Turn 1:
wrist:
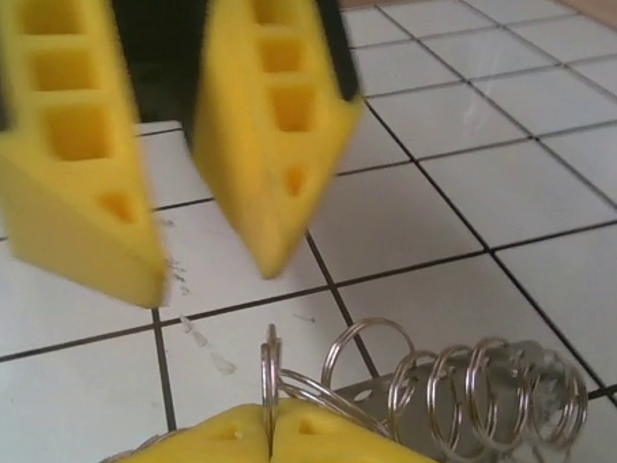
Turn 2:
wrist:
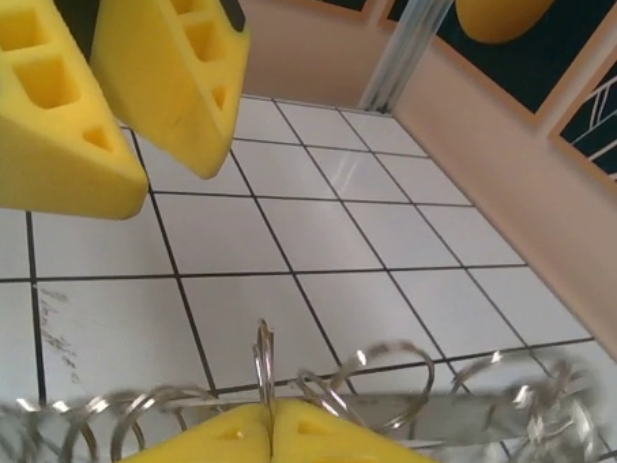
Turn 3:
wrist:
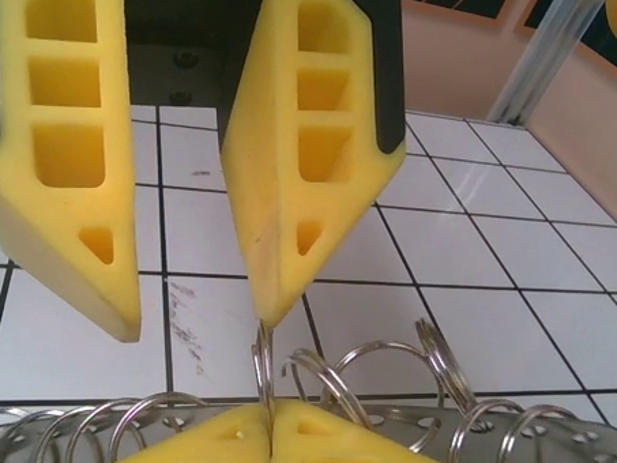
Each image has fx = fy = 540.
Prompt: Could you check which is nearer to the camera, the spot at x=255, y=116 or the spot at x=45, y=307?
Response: The spot at x=255, y=116.

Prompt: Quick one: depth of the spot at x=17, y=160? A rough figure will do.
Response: 8 centimetres.

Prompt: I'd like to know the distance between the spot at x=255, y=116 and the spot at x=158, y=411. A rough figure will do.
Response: 23 centimetres.

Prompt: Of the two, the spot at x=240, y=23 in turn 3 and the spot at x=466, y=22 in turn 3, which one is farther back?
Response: The spot at x=466, y=22 in turn 3.

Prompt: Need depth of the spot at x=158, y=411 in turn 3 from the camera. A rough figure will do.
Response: 29 centimetres.

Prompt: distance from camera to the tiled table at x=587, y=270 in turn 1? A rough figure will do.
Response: 32 centimetres.

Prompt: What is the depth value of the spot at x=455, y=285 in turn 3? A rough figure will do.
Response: 46 centimetres.

